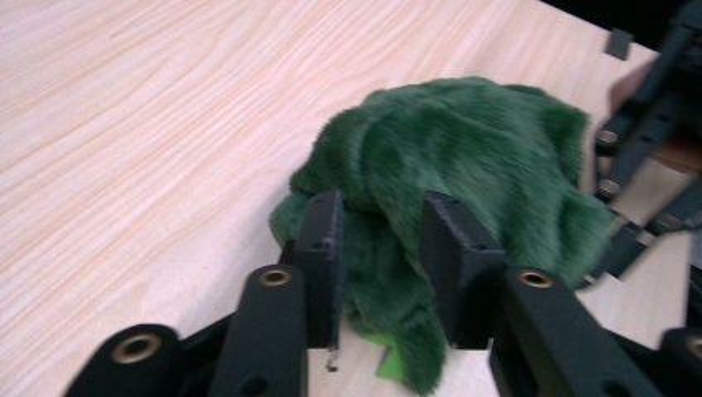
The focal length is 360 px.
Input: Checking: how far is the cloth near [464, 149] from my camera right now? Answer in a sentence.
Output: The cloth near [464, 149] has a depth from the camera of 13.9 cm.
Input: Roughly how far is the spot at pixel [373, 144] from the cloth near [464, 149] in the actual scene? Answer in a sentence.
Output: The segment joining the spot at pixel [373, 144] and the cloth near [464, 149] has a length of 3.5 cm.
Input: I'm trying to figure out how much farther back the spot at pixel [666, 85] is than the spot at pixel [373, 144]. Any idea? Answer in a sentence.
Output: Along the optical axis, the spot at pixel [666, 85] is offset behind the spot at pixel [373, 144] by 4.4 cm.
